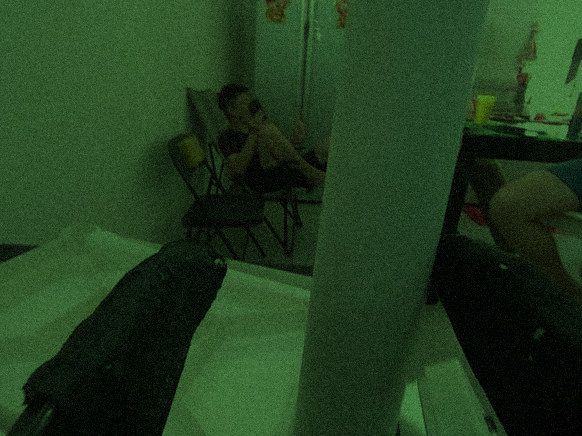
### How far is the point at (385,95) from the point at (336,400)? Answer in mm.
Roughly 71 mm in a straight line.

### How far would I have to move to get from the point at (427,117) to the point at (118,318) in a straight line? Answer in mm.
Close to 69 mm.

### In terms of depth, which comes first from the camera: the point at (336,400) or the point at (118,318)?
The point at (118,318).

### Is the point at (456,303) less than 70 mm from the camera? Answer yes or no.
no

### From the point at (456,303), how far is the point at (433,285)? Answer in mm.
Straight line: 12 mm.

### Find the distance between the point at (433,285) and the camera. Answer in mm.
I'd estimate 101 mm.

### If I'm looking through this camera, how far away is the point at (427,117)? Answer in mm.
74 mm, roughly.

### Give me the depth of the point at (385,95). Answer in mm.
Maybe 74 mm.

